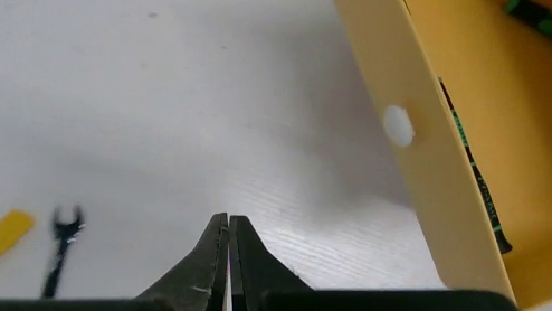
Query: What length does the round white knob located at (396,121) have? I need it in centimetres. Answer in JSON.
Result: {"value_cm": 2.2}
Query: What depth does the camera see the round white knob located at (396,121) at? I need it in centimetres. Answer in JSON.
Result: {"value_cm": 22.4}
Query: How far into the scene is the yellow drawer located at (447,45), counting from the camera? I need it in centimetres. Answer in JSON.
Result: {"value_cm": 24.7}
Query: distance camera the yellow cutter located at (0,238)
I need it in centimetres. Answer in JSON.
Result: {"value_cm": 36.1}
